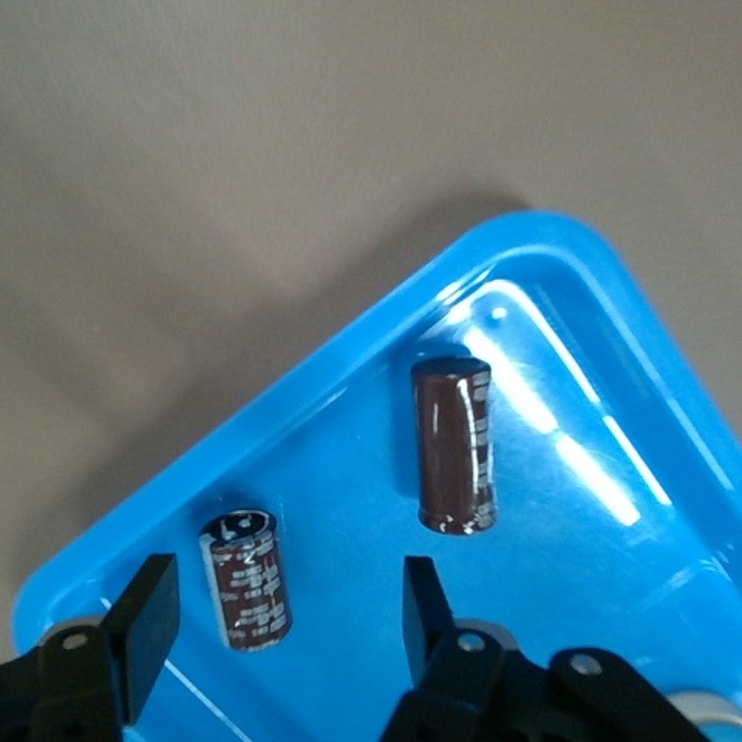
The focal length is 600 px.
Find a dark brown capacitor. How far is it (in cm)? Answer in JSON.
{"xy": [450, 385], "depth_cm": 20.2}
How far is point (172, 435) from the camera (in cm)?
23.6
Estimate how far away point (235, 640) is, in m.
0.225
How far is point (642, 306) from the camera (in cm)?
19.6
